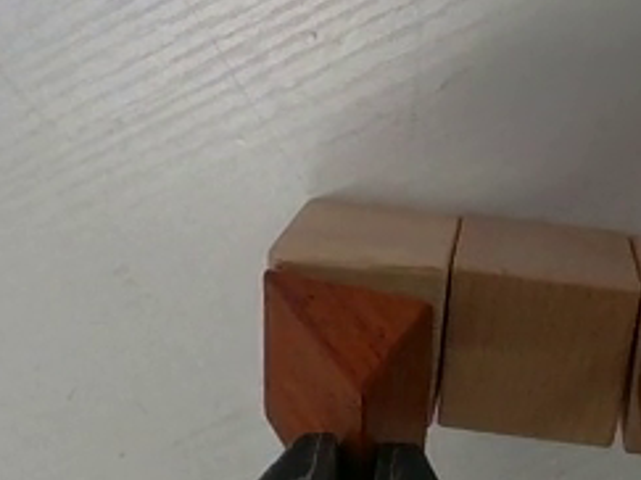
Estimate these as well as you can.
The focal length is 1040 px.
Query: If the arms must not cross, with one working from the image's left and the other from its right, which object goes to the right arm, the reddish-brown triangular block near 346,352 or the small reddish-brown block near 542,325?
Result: the small reddish-brown block
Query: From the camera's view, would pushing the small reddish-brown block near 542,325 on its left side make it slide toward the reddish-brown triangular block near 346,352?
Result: no
